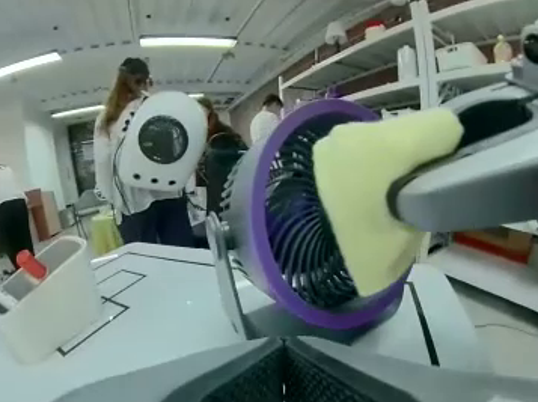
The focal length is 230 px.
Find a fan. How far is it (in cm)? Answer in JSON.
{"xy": [279, 190], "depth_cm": 15.7}
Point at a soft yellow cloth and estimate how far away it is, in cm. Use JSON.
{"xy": [360, 158], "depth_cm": 9.6}
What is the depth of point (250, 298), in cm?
26.5
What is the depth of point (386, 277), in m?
0.107
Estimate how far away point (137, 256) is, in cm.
39.5
